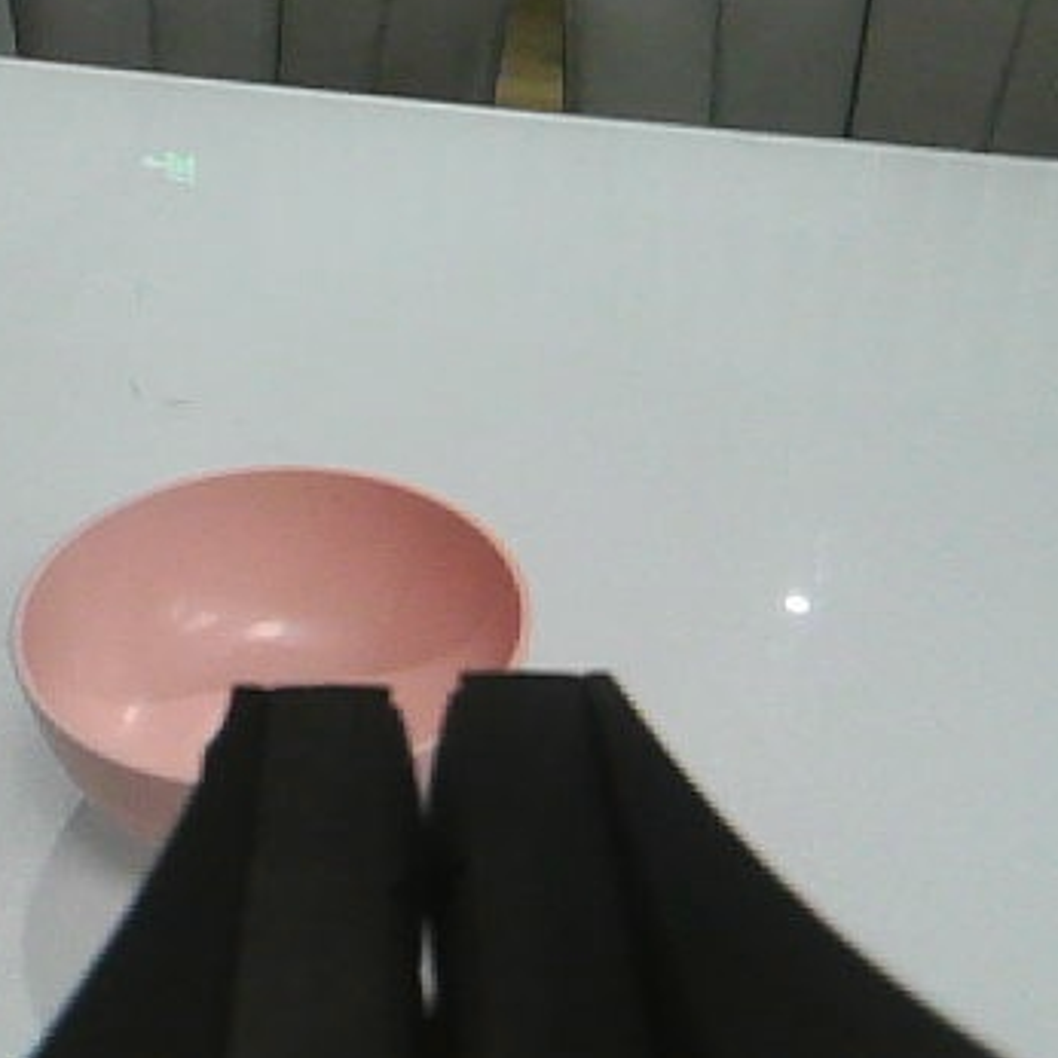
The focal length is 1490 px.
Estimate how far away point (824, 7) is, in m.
1.214
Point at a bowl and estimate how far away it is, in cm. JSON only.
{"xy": [270, 576], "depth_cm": 44.7}
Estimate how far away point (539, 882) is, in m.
0.096
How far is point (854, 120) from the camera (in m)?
1.237
